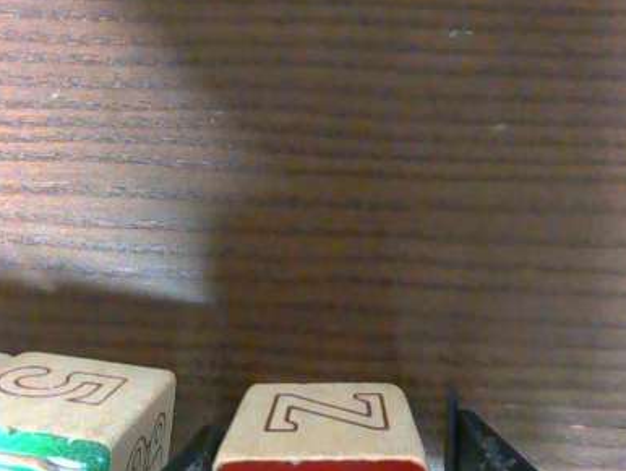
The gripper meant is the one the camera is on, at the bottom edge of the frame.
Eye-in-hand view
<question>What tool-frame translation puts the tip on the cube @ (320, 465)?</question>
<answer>Left by 0.1 cm, then up by 1.7 cm, then back by 1.7 cm.</answer>
